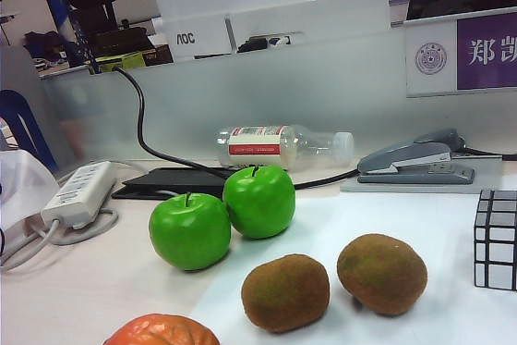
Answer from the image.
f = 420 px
(1) Passing an item from the spot of the white power strip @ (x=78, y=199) to the spot of the green apple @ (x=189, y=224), which image direction does it move: right or left?
Solution: right
(2) If the green apple started tipping sideways toward the white power strip, which side of the green apple, left or right as the camera sees it, would need a brace?
Solution: left
